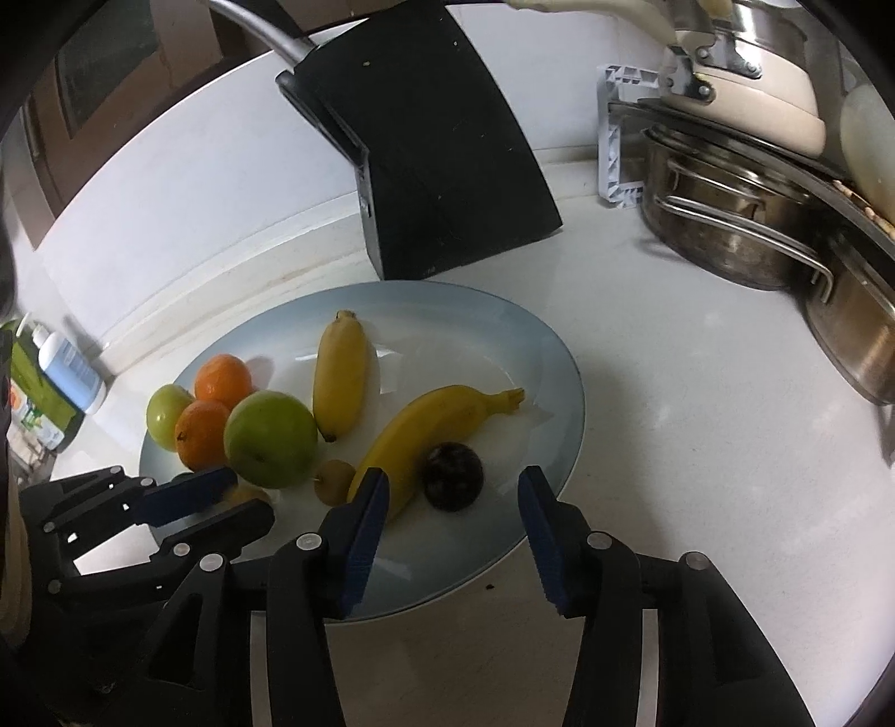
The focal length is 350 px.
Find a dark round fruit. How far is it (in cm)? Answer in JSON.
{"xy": [452, 475], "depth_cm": 13.5}
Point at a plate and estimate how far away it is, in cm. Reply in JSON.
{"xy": [433, 334], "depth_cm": 22.1}
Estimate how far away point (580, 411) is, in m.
0.145
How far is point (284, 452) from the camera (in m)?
0.146
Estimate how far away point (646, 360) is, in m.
0.188
